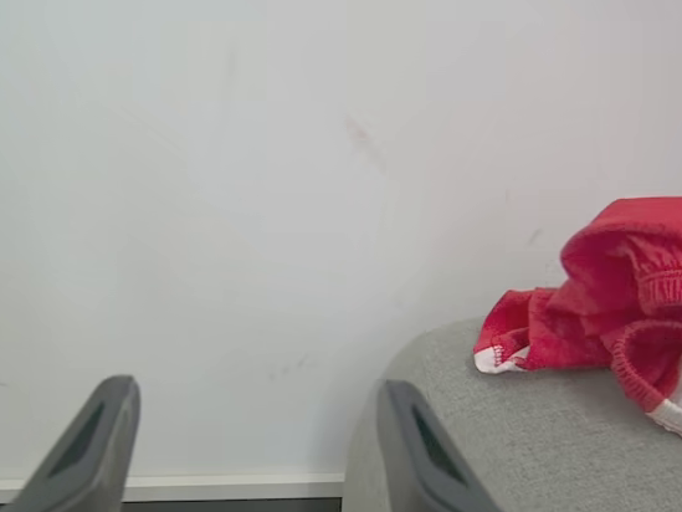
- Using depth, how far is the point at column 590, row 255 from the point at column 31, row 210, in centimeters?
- I'd say 44.1 centimeters.
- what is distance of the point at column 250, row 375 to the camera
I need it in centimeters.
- Maybe 59.8 centimeters.
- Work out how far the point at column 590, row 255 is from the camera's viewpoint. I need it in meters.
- I'd estimate 0.322 meters.
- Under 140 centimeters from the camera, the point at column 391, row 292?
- Yep
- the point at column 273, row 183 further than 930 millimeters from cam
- Nope
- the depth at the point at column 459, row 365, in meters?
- 0.389 meters, roughly.
